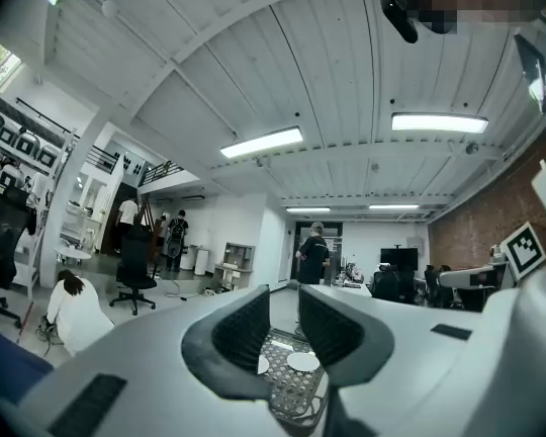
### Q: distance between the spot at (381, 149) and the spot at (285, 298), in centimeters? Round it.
404 centimeters

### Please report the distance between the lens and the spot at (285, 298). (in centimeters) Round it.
391 centimeters

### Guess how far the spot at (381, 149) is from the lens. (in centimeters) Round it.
180 centimeters

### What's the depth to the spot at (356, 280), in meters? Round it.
2.71 meters

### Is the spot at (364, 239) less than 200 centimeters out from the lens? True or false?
false

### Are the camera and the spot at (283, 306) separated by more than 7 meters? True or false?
false

